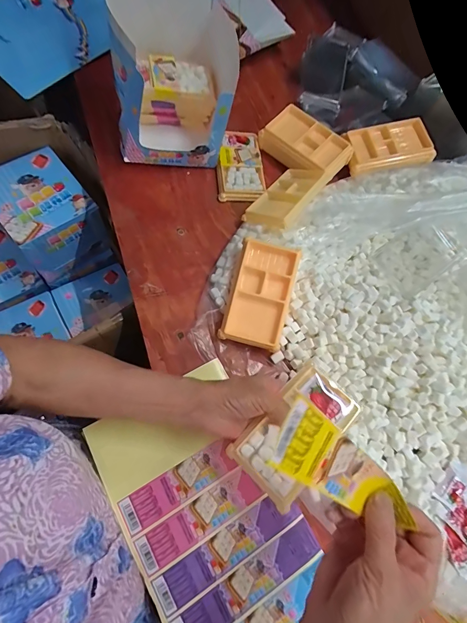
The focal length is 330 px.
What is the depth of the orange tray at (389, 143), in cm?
55.2
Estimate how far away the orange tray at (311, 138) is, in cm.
53.7
